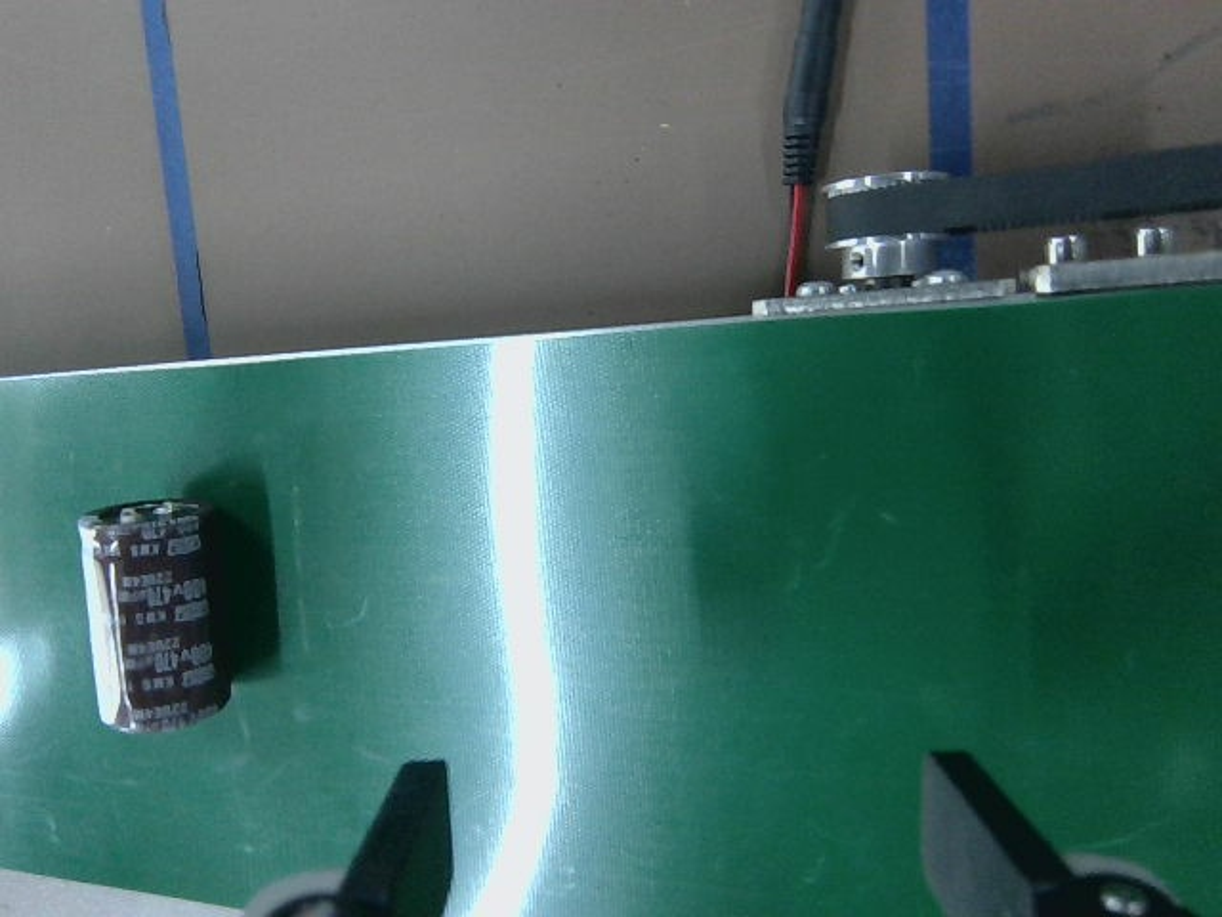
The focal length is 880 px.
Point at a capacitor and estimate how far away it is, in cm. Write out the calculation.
Location: (146, 553)
Edge pixels: (144, 503), (167, 731)
Span in the image = √((167 − 144)² + (731 − 503)²) = 229 px
True span ≈ 5.6 cm
Distance from the camera = focal length × true span ÷ span in the image = 880 × 5.6 ÷ 229 = 21.5 cm
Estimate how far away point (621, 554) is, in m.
0.194
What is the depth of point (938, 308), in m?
0.164
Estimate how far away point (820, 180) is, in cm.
23.0
